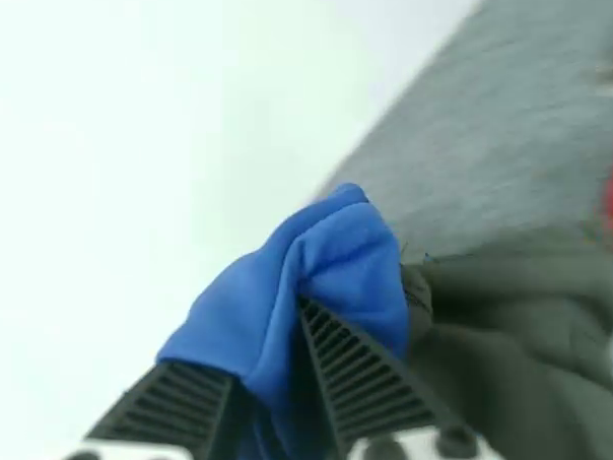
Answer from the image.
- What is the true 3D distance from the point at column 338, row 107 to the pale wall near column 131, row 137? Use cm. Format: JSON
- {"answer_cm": 22.3}
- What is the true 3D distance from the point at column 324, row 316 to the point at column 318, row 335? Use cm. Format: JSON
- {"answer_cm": 0.9}
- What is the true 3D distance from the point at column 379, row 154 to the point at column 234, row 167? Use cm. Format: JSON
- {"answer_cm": 18.1}
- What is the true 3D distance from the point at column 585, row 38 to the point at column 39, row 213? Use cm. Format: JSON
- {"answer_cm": 56.4}
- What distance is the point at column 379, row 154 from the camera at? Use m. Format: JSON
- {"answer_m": 0.536}
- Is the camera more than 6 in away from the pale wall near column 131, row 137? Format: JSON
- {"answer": true}
